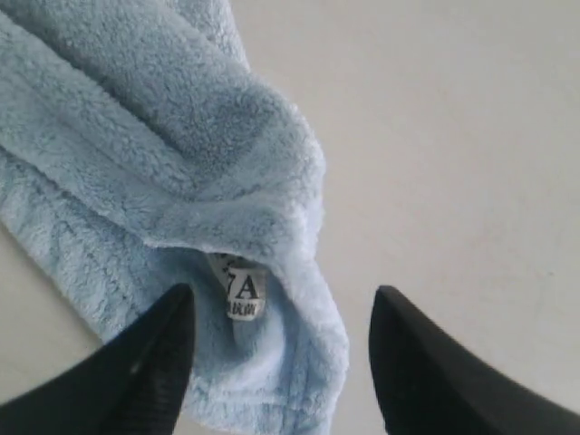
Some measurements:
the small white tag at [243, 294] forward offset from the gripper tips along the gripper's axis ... 1.9 in
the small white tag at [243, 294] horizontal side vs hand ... left
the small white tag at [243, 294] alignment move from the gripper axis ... 0.7 in to the left, 0.9 in down
